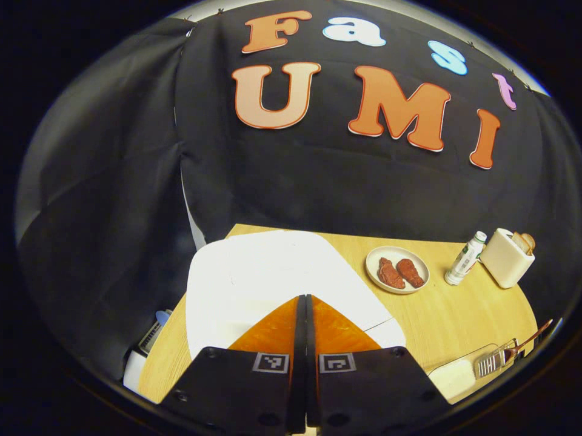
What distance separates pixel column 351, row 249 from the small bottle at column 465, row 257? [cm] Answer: 37.2 centimeters.
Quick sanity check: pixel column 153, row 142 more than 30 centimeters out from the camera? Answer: Yes.
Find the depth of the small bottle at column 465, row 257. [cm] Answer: 36.8 centimeters.
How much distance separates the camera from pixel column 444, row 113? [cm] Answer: 39.9 centimeters.
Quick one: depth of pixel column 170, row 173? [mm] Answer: 666 millimeters.
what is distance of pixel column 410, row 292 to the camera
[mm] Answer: 389 millimeters.
